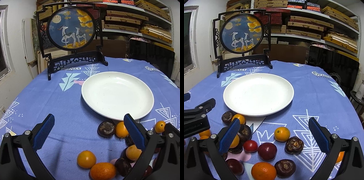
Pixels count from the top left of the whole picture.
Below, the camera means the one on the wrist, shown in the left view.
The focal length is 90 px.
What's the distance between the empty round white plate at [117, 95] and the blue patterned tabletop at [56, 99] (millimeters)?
About 217 millimeters.
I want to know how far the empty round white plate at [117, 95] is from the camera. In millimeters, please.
286 millimeters, roughly.
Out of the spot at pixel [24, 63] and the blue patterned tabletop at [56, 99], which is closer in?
The blue patterned tabletop at [56, 99], by the look of it.
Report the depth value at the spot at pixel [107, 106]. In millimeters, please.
249 millimeters from the camera.
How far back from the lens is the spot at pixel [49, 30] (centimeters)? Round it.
That's 35 centimeters.
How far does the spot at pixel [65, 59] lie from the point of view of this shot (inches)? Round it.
Depth: 19 inches.
